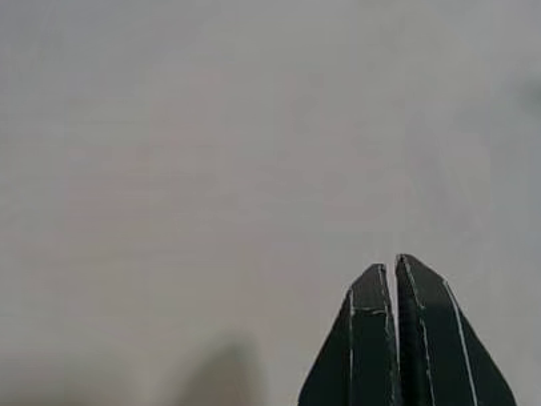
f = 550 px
What distance separates the point at (x=445, y=372) from the camera (centimeters)? Reply in plain English.

That's 6.9 cm.

What distance separates the point at (x=176, y=390) from the camera (centimeters)? Reply in plain English.

That's 17.5 cm.

What distance separates the point at (x=363, y=368) from the camera (centimeters)? Reply in plain English.

That's 7.4 cm.

What distance separates the point at (x=360, y=318) from the camera (centimeters)? Reply in plain English.

That's 8.2 cm.

